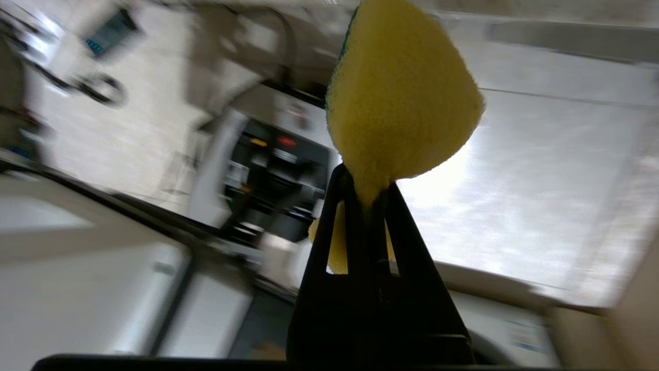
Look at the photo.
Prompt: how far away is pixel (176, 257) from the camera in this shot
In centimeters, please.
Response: Approx. 34.2 cm.

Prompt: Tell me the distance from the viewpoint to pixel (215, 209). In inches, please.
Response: Approx. 41.4 in.

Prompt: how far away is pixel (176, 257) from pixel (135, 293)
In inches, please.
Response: Approx. 1.9 in.

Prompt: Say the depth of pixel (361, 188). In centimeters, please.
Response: Approx. 10.4 cm.

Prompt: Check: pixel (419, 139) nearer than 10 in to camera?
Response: Yes.

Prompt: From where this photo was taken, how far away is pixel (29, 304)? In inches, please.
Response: Approx. 8.9 in.

